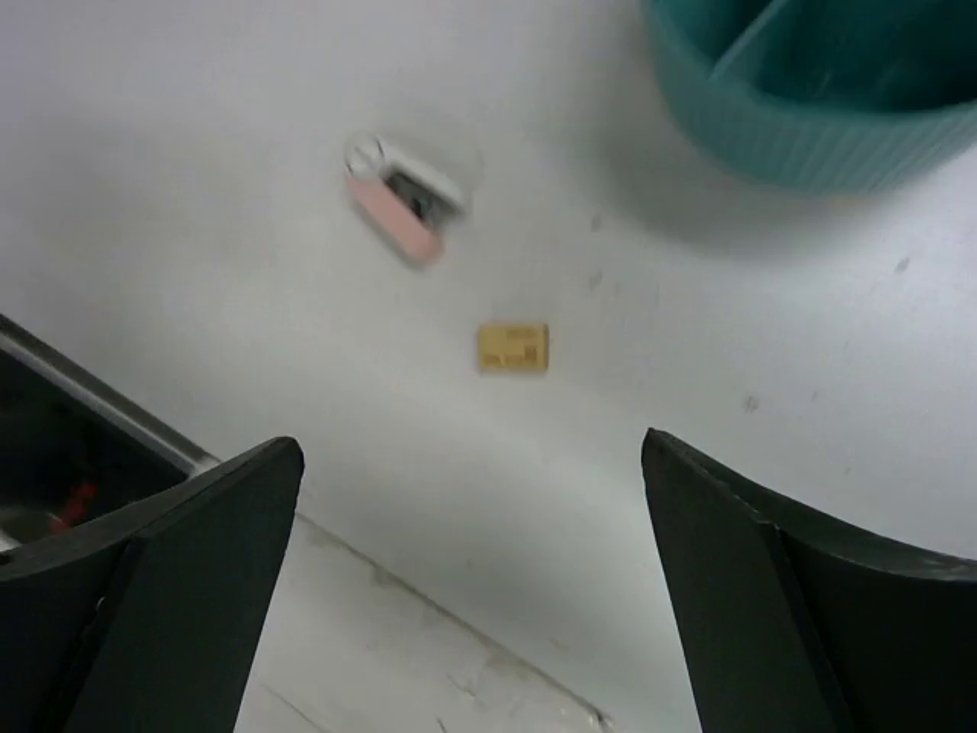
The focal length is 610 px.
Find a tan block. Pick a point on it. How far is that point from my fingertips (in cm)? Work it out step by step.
Where the fingertips would meet: pixel (470, 448), depth ≈ 14.9 cm
Tan block: pixel (513, 347), depth ≈ 28.9 cm
Ahead = object depth - fingertip depth = 28.9 - 14.9 = 14.0 cm
Right of the fingertips ≈ 1.6 cm
Down from the fingertips ≈ -3.0 cm
Straight-line distance = sqrt(ahead^2 + right^2 + down^2) = sqrt(14.0^2 + 1.6^2 + (-3.0)^2) = 14.4 cm
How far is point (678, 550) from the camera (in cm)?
12.0
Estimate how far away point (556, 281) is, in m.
0.290
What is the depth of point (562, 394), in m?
0.288
